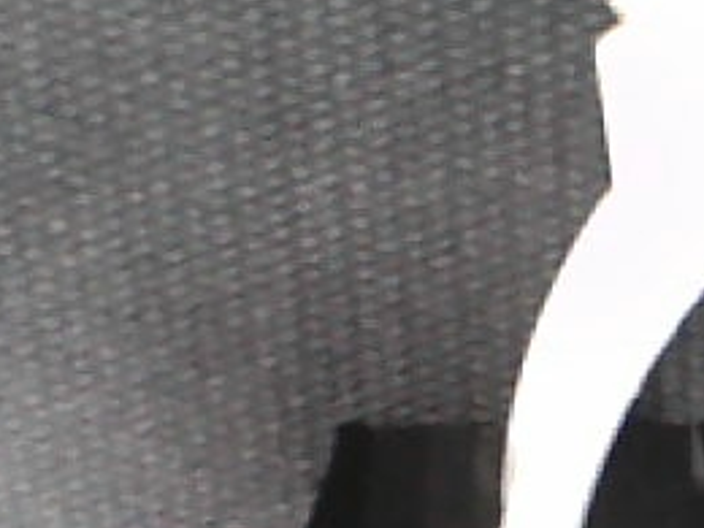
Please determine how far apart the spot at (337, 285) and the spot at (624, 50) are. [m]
Straight line: 0.031 meters.
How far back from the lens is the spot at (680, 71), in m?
I'd estimate 0.090 meters.
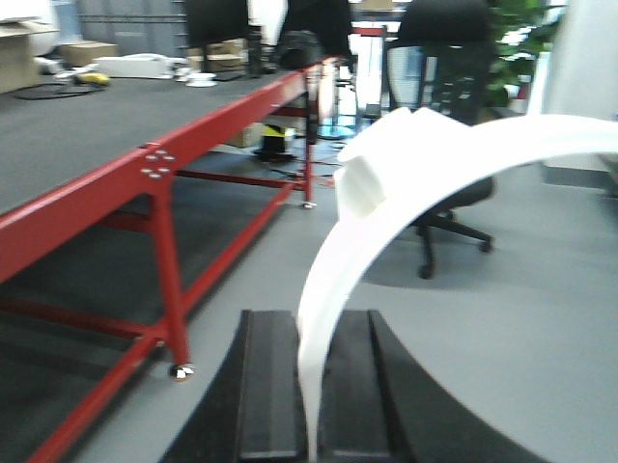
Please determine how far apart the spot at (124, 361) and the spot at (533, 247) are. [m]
Straight line: 1.771 meters.
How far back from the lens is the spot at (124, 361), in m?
I'd estimate 1.407 meters.
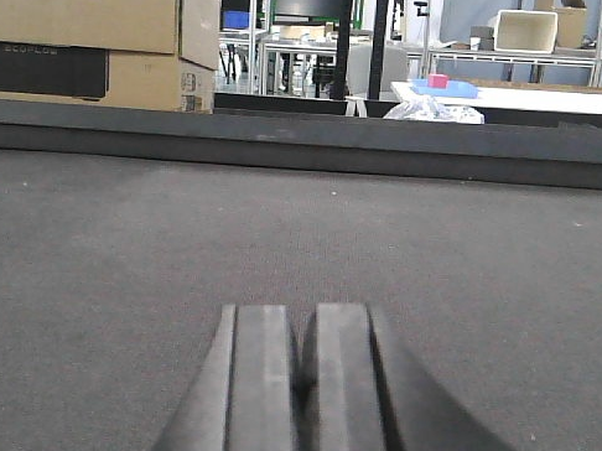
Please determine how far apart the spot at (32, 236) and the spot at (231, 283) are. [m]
Straight line: 0.232 meters.
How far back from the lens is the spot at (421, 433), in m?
I'd estimate 0.081 meters.
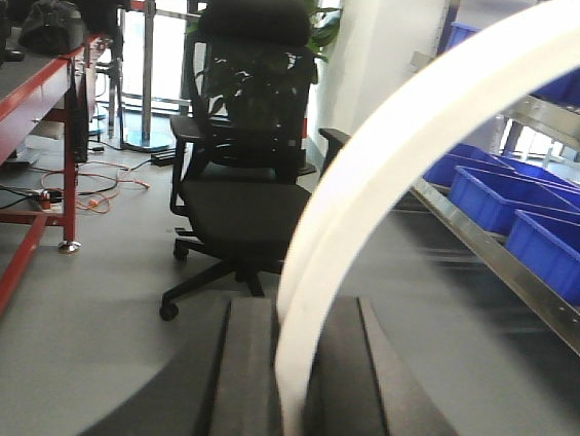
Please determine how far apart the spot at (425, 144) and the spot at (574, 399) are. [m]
Straight line: 1.997 meters.
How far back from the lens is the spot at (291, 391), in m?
I'd estimate 0.085 meters.
